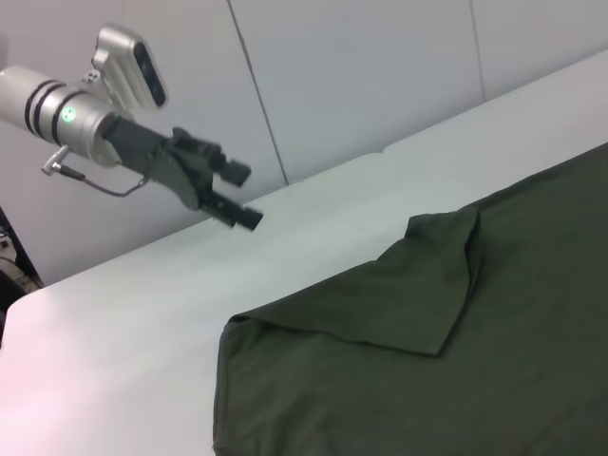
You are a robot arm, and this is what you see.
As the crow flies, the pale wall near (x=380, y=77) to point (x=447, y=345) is fifty-nine centimetres.
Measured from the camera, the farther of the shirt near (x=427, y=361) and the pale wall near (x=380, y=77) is the pale wall.
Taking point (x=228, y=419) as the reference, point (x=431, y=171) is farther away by thirty-five centimetres.
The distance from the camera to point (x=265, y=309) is fifty-eight centimetres.
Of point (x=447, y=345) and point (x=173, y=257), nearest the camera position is point (x=447, y=345).
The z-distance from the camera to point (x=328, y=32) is eighty-eight centimetres.
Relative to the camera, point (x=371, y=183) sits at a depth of eighty-three centimetres.
